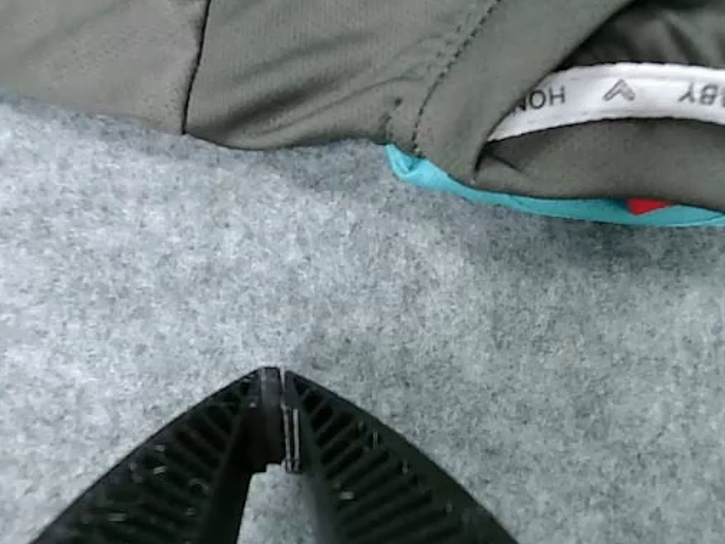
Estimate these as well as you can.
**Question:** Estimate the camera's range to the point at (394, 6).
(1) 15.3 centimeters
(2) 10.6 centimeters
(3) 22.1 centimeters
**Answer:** 1

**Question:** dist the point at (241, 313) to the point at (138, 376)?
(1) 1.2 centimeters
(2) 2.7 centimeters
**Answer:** 2

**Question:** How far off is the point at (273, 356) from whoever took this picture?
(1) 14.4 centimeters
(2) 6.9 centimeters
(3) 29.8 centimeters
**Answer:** 1

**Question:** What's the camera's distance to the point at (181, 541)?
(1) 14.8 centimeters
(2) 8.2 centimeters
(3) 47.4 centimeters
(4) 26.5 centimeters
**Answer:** 2

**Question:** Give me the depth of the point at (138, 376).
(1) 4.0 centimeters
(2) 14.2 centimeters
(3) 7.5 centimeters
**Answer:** 2

